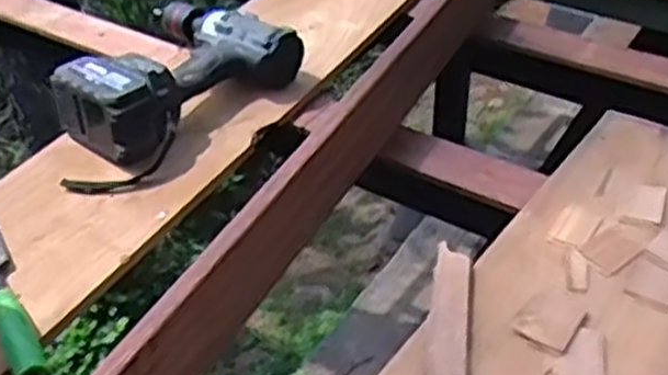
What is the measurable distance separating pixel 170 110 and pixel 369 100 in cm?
20.6

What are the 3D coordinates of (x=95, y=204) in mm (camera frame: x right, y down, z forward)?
(-229, 16, 809)

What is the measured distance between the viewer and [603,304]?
0.686 metres

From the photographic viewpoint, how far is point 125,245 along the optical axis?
76.1 centimetres

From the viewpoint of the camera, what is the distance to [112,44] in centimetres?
112.4

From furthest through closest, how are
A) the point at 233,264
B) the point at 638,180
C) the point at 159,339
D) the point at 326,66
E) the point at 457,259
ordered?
the point at 326,66 → the point at 638,180 → the point at 457,259 → the point at 233,264 → the point at 159,339

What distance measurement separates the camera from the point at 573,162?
2.785 feet

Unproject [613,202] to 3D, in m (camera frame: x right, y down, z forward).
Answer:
(0.274, 0.014, 0.829)

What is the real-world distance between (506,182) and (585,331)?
8.22 inches

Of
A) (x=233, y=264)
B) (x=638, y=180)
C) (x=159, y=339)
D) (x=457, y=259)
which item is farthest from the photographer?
(x=638, y=180)

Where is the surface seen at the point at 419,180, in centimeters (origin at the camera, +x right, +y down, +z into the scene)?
(8.8, -0.7, 86.8)

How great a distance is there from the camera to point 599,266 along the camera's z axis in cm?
73.1

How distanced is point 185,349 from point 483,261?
28.0cm

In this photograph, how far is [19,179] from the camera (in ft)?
2.735

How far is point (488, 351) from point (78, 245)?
14.76 inches

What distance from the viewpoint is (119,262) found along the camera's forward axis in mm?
747

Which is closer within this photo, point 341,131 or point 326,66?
point 341,131

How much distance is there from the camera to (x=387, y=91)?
0.858 meters

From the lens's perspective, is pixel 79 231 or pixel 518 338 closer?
pixel 518 338

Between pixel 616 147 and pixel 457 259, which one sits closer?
pixel 457 259

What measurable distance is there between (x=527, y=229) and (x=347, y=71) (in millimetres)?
357

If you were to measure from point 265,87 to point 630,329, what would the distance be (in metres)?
0.480

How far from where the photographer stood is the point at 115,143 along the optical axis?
2.734ft
